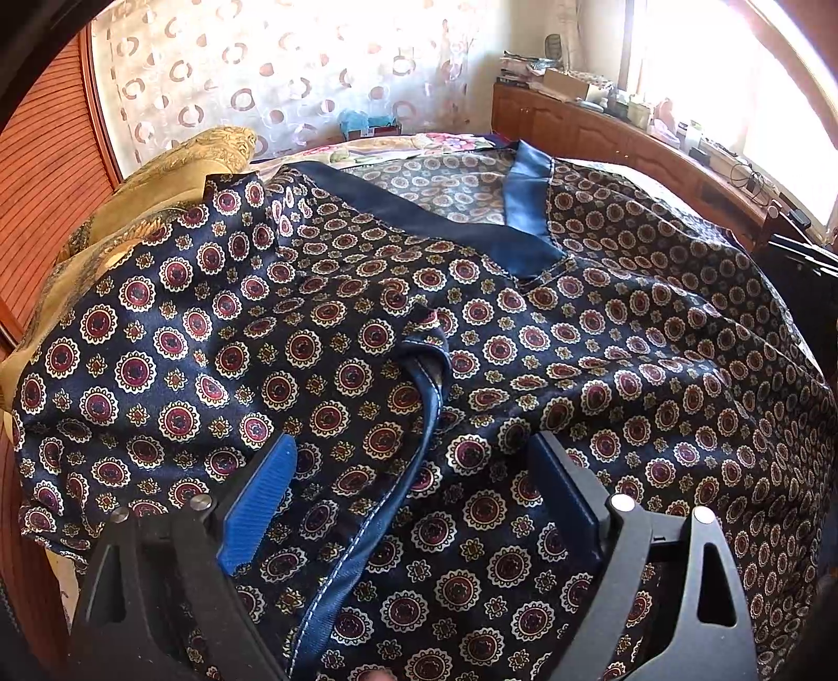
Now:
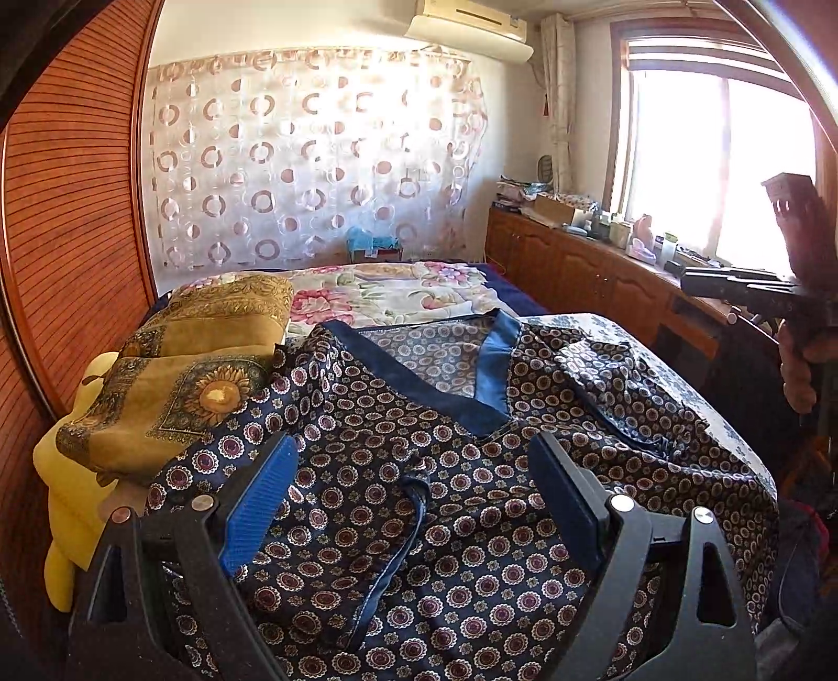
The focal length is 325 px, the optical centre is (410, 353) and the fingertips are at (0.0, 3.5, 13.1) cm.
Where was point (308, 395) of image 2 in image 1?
[245, 230]
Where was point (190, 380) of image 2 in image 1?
[97, 255]
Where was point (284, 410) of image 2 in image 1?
[196, 253]
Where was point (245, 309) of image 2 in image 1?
[184, 160]
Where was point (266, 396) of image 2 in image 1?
[166, 234]
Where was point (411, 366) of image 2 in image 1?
[411, 198]
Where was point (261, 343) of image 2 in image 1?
[194, 187]
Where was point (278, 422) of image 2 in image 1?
[184, 272]
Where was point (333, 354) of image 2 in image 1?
[299, 190]
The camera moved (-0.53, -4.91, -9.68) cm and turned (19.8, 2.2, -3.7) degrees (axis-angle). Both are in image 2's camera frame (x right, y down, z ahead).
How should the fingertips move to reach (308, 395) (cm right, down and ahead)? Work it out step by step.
Same point in image 1: (245, 230)
Lens distortion: too large to triangulate
Depth ≈ 25.5 cm
Right of the camera ≈ -8.3 cm
Down from the camera ≈ 3.4 cm
From the fingertips = (right, down, depth) - fingertips = (-8.3, 3.4, 25.5) - (0.0, 3.5, 13.1) = (-8.3, -0.1, 12.4) cm
Would the fingertips close on that exact spot? no
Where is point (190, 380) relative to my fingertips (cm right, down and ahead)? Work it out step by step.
Same point in image 1: (97, 255)
Lens distortion: too large to triangulate
Depth ≈ 21.5 cm
Right of the camera ≈ -17.5 cm
Down from the camera ≈ 2.1 cm
From the fingertips = (right, down, depth) - fingertips = (-17.5, 2.1, 21.5) - (0.0, 3.5, 13.1) = (-17.5, -1.4, 8.4) cm
Would the fingertips close on that exact spot? no
